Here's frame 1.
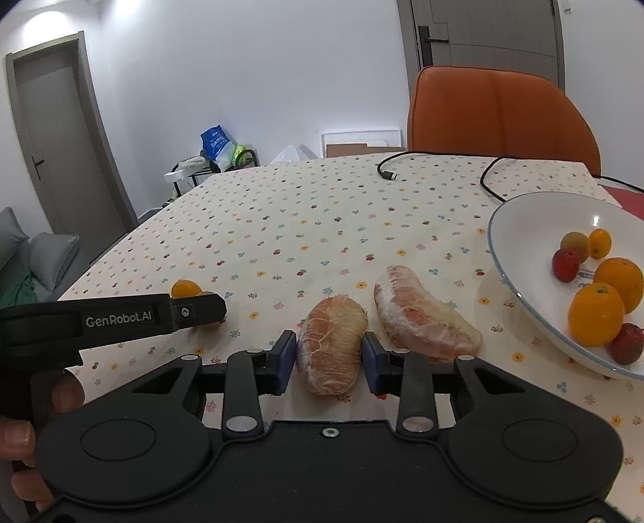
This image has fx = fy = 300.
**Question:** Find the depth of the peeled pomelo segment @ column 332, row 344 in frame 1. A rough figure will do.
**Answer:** 5 inches

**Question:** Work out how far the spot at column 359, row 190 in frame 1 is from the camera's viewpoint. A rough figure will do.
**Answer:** 14 inches

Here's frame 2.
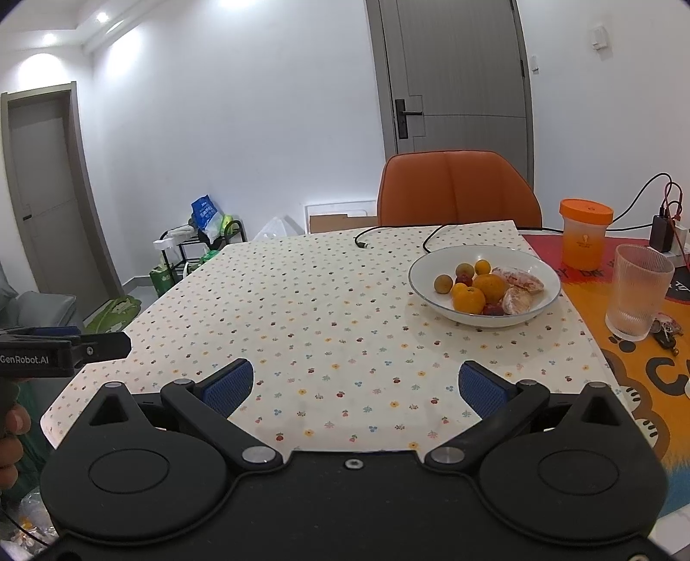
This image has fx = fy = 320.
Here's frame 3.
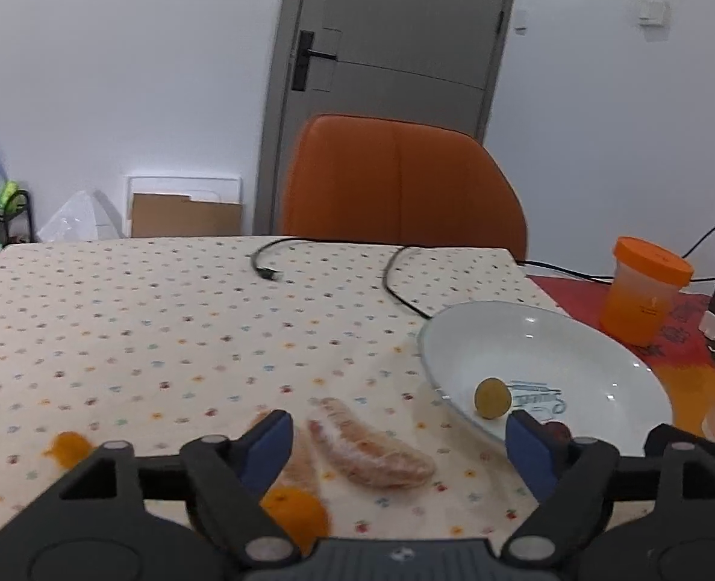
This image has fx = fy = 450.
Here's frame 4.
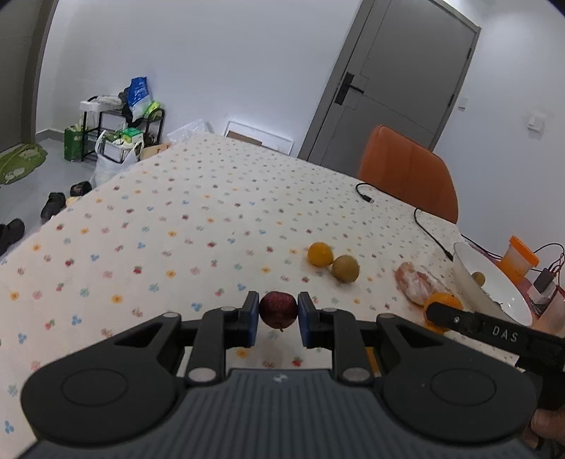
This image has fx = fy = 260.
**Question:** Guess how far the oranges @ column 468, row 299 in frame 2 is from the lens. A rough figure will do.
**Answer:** 14 inches

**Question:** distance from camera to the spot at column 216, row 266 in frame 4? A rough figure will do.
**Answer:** 8 inches

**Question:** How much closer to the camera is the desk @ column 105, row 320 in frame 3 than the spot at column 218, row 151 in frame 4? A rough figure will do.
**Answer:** 4 inches

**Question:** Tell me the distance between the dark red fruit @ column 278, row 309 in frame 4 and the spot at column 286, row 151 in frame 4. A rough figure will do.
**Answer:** 67 inches

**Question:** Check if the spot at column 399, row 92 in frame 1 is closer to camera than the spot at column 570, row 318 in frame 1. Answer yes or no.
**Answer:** No

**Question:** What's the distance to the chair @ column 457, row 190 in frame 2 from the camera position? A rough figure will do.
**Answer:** 34 inches

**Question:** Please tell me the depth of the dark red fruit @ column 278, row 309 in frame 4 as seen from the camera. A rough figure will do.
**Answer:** 5 inches

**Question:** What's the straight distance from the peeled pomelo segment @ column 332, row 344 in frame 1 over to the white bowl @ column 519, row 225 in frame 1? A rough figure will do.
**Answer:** 7 inches

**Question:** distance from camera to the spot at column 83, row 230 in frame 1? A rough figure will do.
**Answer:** 75 inches

